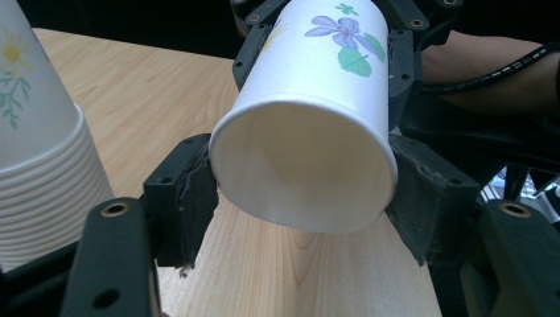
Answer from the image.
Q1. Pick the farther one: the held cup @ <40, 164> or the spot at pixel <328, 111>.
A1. The held cup @ <40, 164>

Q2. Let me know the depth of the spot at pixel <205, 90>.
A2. ~39.3 cm

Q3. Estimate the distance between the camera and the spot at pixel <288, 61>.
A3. ~8.5 cm

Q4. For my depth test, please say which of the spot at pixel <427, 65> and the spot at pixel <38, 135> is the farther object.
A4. The spot at pixel <427, 65>

